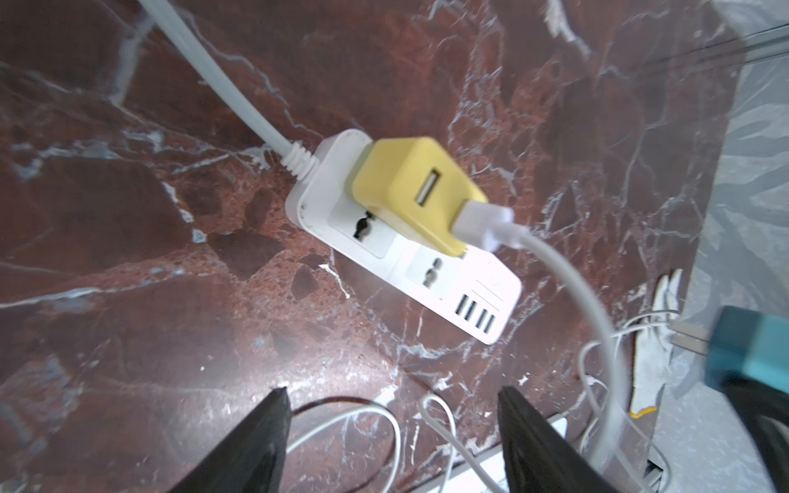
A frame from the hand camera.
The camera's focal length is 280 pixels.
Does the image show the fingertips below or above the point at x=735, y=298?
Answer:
Below.
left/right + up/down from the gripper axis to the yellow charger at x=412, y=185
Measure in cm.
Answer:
Right: 0.6 cm; up: 6.4 cm.
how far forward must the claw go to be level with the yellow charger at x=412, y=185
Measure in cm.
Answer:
Roughly 2.4 cm.
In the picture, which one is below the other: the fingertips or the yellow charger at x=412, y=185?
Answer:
The fingertips.
